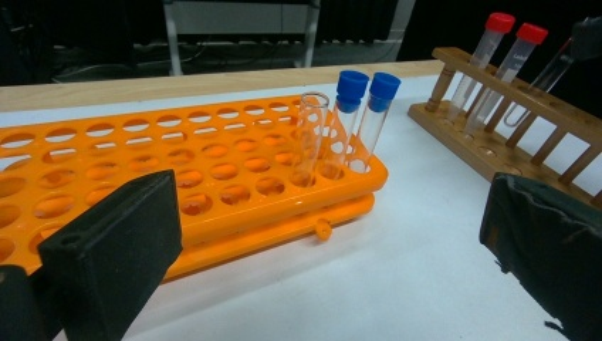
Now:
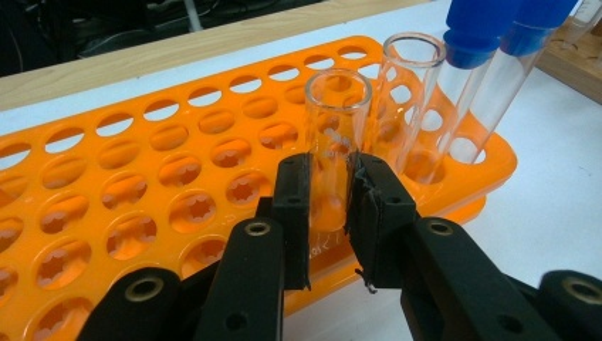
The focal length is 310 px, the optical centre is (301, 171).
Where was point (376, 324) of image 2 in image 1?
[296, 271]
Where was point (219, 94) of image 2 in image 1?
[209, 117]
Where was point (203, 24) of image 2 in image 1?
[183, 69]
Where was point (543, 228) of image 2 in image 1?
[412, 227]
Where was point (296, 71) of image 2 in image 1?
[263, 110]
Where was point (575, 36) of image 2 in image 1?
[453, 116]
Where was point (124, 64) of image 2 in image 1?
[125, 90]
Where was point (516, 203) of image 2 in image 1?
[398, 212]
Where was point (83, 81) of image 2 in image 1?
[89, 98]
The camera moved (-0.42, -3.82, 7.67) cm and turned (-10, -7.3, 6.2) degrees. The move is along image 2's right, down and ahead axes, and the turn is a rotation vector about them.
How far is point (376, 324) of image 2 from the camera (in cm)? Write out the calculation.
In image 1: (296, 271)
Lens distortion: small
Without the rotation = (296, 271) rotated by (10, 7.3, -6.2) degrees = (343, 212)
Parallax in y = 212 - 324 = -112 px
Pixels from centre = 212 - 171 = 41 px
Depth = (focal length × move down - pixels from centre × move ahead) / parallax = (310 × (-3.82) - 41 × 7.67) / (-112) = (-1184.2 - 314.47) / (-112) = -1498.67 / (-112) = 13.4 cm
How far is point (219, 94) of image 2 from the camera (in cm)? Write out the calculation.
In image 1: (209, 117)
Lens distortion: small
Without the rotation = (209, 117) rotated by (10, 7.3, -6.2) degrees = (239, 70)
Parallax in y = 70 - 94 = -24 px
Pixels from centre = 70 - 171 = -101 px
Depth = (focal length × move down - pixels from centre × move ahead) / parallax = (310 × (-3.82) - (-101) × 7.67) / (-24) = (-1184.2 - (-774.67)) / (-24) = -409.53 / (-24) = 17.1 cm
